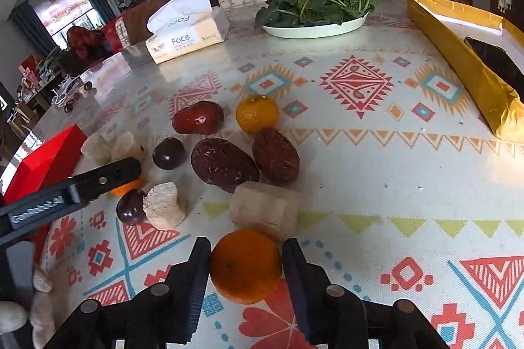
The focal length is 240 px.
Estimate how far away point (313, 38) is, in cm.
28.1
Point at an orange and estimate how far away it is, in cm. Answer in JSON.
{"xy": [245, 266], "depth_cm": 10.5}
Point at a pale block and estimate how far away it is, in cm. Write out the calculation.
Location: (263, 210)
Endpoints: (230, 202), (297, 218)
Size in the image = √((297 - 230)² + (218 - 202)²) = 69 px
Real size ≈ 3.7 cm
Distance from the camera = focal length × real size / size in the image = 240 × 3.7 / 69 = 12.9 cm
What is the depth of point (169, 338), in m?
0.063
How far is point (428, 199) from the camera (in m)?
0.117
